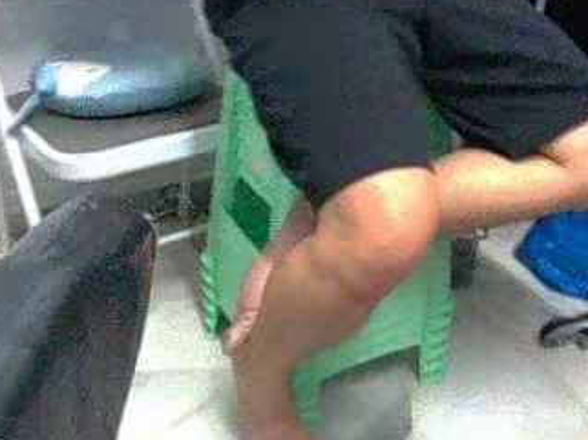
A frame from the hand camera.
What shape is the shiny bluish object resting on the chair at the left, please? Rounded and elongated, narrowing at one end.
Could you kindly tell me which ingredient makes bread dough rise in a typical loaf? Yeast.
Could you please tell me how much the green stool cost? I'm afraid the photo can't show what the green stool cost.
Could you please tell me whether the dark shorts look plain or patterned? The dark shorts look plain, with no obvious pattern.
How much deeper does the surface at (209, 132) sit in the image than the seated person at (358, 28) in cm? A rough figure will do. 32
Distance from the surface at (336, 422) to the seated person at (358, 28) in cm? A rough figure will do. 61
